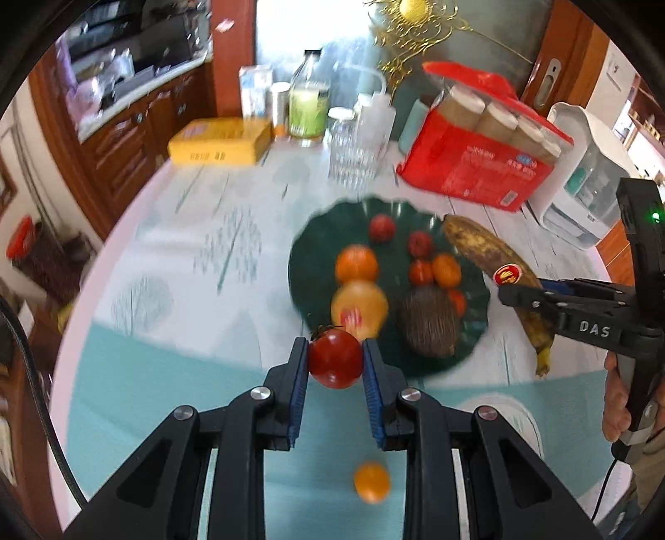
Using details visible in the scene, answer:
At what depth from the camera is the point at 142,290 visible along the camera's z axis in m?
0.252

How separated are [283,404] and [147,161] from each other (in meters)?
1.582

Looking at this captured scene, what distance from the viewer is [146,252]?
28.1 cm

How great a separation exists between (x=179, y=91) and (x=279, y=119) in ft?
4.707

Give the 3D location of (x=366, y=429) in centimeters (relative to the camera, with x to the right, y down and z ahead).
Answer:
(3.3, 13.8, 20.9)

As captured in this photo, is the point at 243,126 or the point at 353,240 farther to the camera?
the point at 243,126

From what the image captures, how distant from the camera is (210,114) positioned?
5.076ft

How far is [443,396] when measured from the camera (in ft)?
0.754

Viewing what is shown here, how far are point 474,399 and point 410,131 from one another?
467 millimetres

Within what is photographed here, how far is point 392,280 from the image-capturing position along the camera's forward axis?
291mm

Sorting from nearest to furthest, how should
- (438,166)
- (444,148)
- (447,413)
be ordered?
1. (447,413)
2. (444,148)
3. (438,166)

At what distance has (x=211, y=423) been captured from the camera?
0.062m

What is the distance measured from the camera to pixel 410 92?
16.70 inches

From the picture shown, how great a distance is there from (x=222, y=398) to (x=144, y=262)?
20.9 centimetres

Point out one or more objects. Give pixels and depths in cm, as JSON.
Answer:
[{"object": "red tomato", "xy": [335, 358], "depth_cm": 10.7}, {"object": "dark green scalloped plate", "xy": [310, 245], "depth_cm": 28.9}]

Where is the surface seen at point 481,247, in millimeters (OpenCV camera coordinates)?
(123, -28, 184)

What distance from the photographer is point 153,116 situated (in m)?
0.961

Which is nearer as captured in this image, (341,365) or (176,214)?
(341,365)
